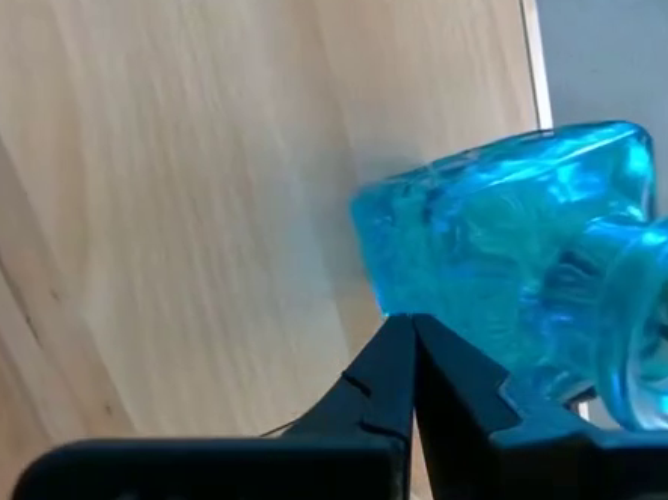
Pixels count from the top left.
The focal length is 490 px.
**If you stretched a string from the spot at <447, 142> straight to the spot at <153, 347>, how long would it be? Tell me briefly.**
It comes to 14.1 centimetres.

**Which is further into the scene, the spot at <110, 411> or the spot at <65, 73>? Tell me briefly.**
The spot at <110, 411>, by depth.

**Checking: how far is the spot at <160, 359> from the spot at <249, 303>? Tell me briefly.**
About 3.8 centimetres.

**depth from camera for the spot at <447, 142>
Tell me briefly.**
Roughly 20.4 centimetres from the viewpoint.

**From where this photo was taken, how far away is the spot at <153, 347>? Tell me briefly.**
Its depth is about 18.4 centimetres.

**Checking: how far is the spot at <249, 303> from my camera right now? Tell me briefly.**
Its depth is about 19.1 centimetres.

